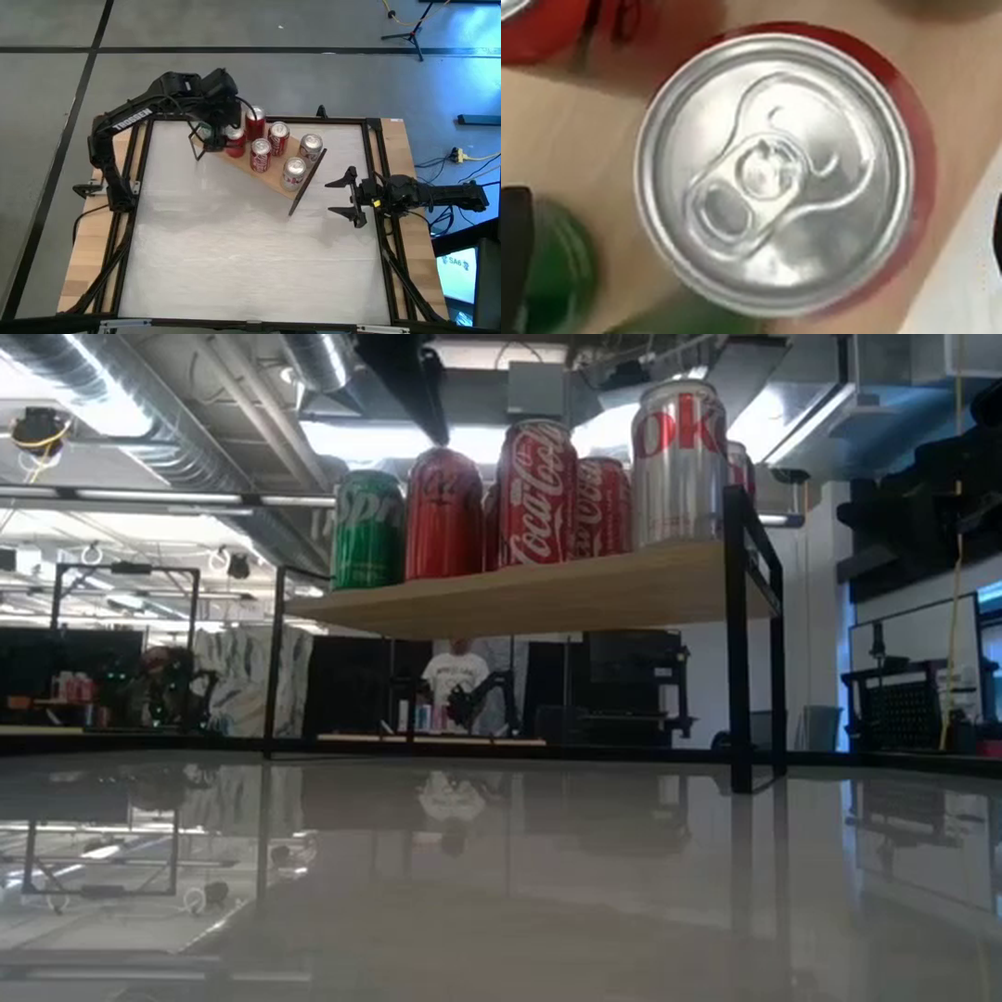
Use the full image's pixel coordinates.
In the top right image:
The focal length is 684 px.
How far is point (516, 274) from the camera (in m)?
0.103
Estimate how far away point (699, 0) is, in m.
0.231
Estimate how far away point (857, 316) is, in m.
0.243
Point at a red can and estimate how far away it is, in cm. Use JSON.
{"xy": [779, 177], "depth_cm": 13.0}
